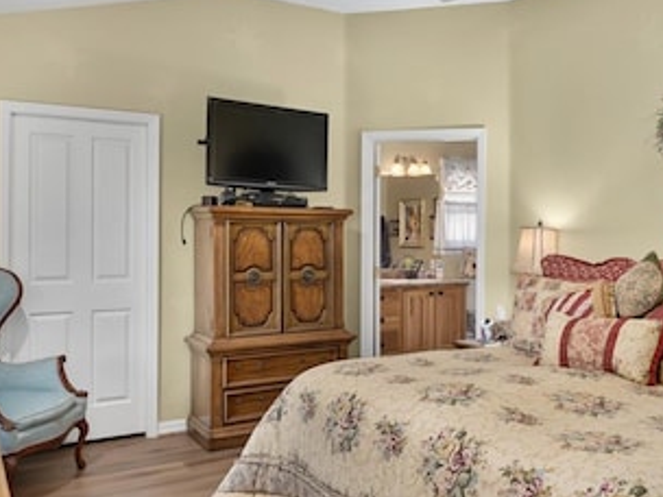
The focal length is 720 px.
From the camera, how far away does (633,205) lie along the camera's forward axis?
398 cm

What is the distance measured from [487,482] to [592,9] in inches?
129

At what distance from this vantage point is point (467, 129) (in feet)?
16.4

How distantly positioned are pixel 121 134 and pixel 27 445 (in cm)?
198

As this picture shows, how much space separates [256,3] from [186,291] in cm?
206

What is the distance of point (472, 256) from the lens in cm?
740

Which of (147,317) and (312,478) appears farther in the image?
(147,317)

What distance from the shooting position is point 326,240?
16.1 feet

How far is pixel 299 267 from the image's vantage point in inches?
190

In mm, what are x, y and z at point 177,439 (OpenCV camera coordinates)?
(-974, 1233, 4819)

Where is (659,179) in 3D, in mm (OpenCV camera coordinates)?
(1836, -384, 3823)

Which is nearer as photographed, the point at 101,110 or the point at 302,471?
the point at 302,471

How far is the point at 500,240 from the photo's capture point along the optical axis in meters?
4.89

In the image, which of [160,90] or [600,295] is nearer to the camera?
[600,295]

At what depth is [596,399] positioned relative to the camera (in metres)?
2.54

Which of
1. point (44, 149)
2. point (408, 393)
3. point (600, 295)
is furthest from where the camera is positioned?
point (44, 149)

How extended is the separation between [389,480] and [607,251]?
7.82 feet

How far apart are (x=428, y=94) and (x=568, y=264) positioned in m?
1.77

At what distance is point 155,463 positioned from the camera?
434 cm

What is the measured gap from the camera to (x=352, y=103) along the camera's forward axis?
17.7 ft

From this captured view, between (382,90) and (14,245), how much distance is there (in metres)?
2.64

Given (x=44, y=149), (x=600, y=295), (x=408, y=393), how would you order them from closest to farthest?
1. (x=408, y=393)
2. (x=600, y=295)
3. (x=44, y=149)

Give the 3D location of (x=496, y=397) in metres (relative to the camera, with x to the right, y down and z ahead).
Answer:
(0.60, 0.54, 2.54)
